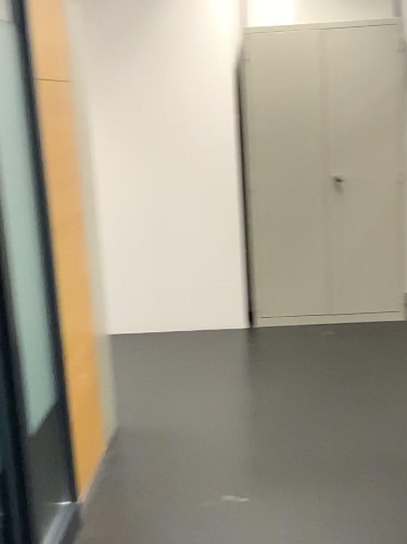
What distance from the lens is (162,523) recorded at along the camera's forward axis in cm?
344

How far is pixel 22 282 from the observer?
2855 millimetres

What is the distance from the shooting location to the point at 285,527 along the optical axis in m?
3.35

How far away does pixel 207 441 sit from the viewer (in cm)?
419

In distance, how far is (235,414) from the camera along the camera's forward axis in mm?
4511

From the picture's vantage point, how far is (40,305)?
116 inches

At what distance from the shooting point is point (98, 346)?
12.8 feet

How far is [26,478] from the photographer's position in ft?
9.04
